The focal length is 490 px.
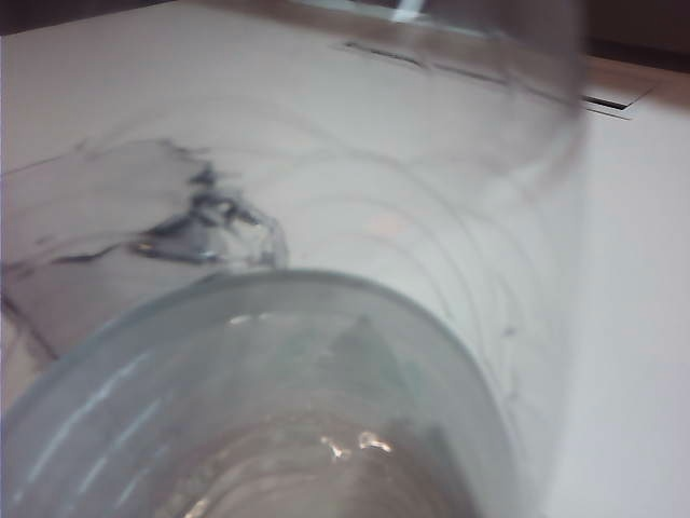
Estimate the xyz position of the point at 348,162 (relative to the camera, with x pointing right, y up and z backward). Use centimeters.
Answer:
(-0.2, 7.6, -39.4)

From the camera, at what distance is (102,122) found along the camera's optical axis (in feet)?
1.574

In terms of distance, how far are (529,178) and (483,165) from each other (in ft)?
0.121

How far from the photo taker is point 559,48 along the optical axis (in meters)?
0.596

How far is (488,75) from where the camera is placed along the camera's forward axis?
1.778ft

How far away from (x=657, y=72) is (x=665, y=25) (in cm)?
4.7

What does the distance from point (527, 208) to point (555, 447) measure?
0.177m

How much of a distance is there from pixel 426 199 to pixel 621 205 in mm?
129

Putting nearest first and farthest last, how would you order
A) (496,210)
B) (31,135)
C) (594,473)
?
(594,473) < (496,210) < (31,135)

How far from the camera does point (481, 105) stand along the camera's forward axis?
474 millimetres

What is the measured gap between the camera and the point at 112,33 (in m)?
0.757

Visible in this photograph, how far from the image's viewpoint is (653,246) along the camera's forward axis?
11.53 inches

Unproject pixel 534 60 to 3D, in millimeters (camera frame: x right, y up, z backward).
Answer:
(212, 227, -571)

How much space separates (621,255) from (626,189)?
8.2cm

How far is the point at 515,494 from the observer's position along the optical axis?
0.180 metres

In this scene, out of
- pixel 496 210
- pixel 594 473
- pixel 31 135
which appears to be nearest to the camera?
pixel 594 473

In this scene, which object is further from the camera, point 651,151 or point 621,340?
point 651,151

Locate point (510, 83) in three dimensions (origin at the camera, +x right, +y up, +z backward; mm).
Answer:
(167, 182, -517)

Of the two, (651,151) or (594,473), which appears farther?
(651,151)

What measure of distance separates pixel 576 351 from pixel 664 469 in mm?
61

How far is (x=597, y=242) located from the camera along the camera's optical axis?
0.299m

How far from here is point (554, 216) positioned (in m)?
0.322

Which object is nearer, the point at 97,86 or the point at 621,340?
the point at 621,340
